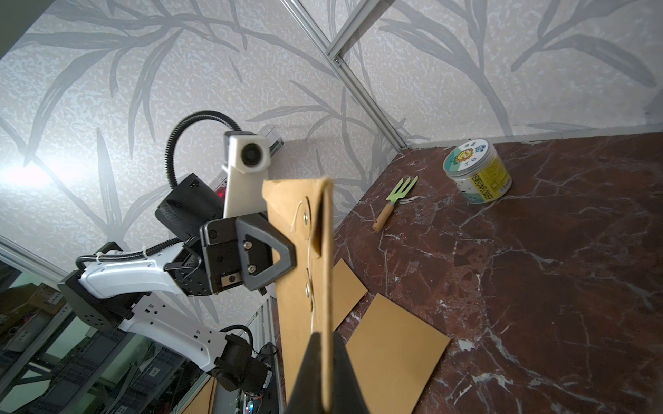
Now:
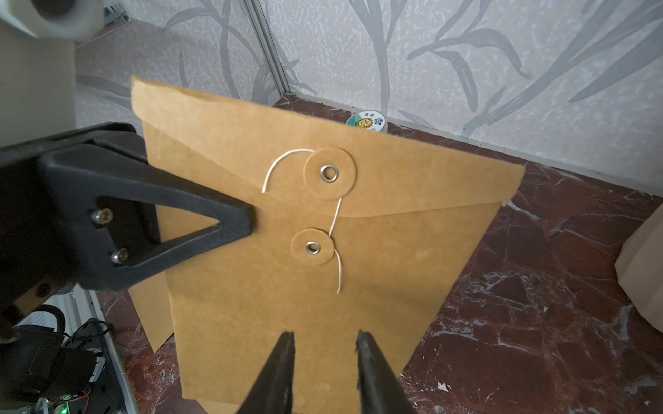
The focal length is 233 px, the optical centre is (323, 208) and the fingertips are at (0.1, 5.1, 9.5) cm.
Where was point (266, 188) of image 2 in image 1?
[294, 229]
